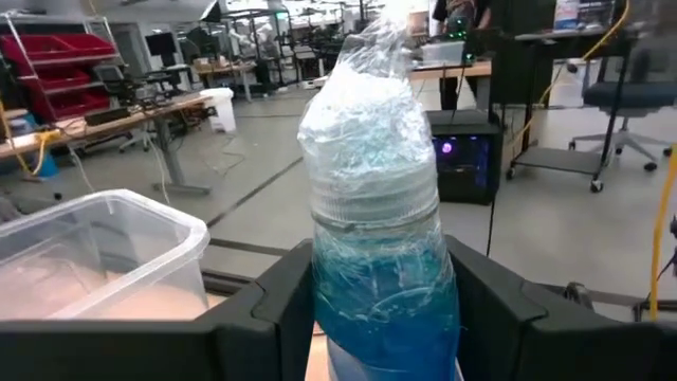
**Question:** please estimate depth for the spot at pixel column 54, row 260
I need it in centimetres. Reply in plain English.
**Answer:** About 31 centimeters.

**Question:** What's the camera depth reading for the spot at pixel column 69, row 130? I need it in centimetres. Reply in plain English.
**Answer:** It's 199 centimeters away.

**Question:** How far away does the spot at pixel column 501, row 134 sit from the point where this was shot? I need it in centimetres. Reply in plain English.
**Answer:** 214 centimeters, roughly.

**Question:** Does the spot at pixel column 269, row 272 or the spot at pixel column 577, row 104 sit farther from the camera? Reply in plain English.
**Answer:** My answer is the spot at pixel column 577, row 104.

**Question:** For this image, determine the depth of the spot at pixel column 415, row 343. I need it in centimetres. Reply in plain English.
**Answer:** 8 centimeters, roughly.

**Question:** Find the distance between the spot at pixel column 546, row 138 and the camera. I need it in centimetres. Reply in plain English.
**Answer:** Somewhere near 318 centimeters.

